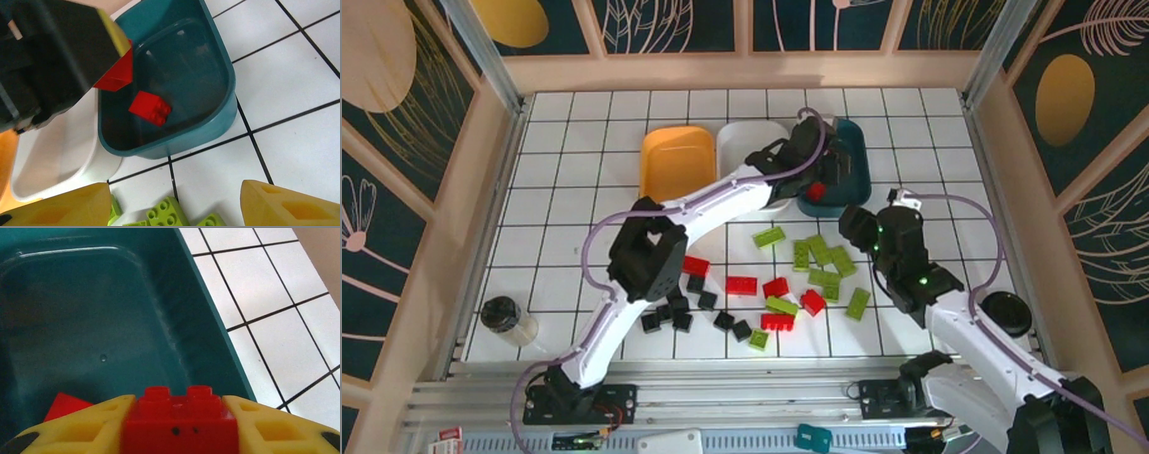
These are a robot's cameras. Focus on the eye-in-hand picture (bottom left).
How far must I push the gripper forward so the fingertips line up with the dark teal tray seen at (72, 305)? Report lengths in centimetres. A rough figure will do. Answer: 12 centimetres.
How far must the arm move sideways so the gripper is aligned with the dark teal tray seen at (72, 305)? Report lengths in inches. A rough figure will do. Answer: Left 4 inches.
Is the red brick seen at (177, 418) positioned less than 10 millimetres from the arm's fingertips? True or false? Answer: False.
